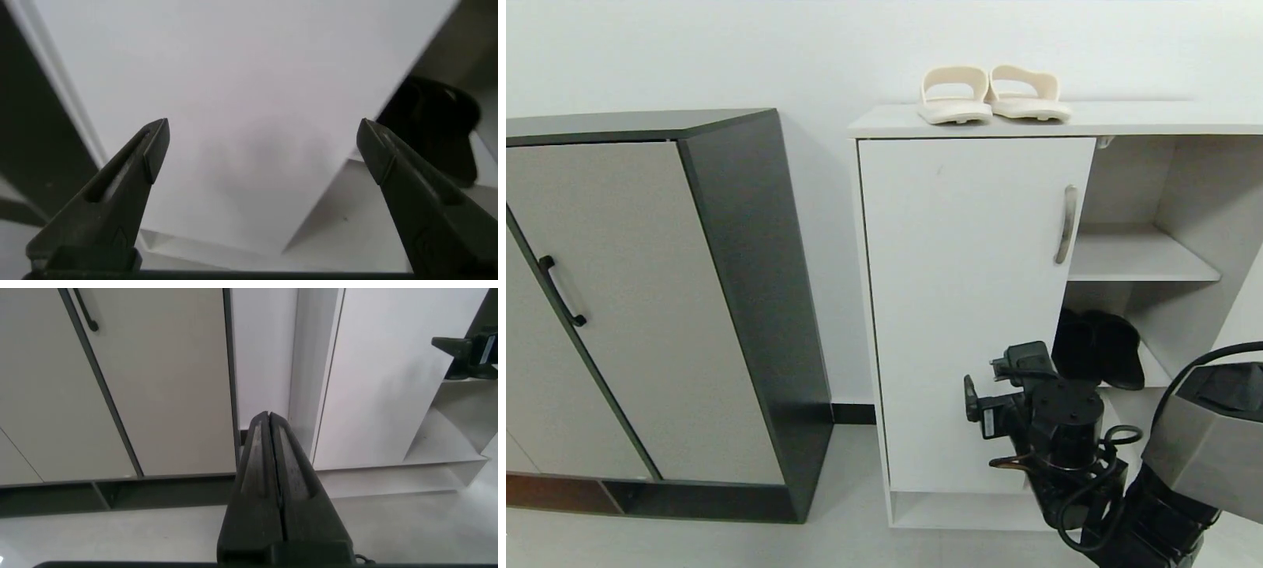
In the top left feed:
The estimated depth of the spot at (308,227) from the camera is 49 centimetres.
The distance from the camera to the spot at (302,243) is 48 centimetres.
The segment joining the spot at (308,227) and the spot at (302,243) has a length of 3 centimetres.
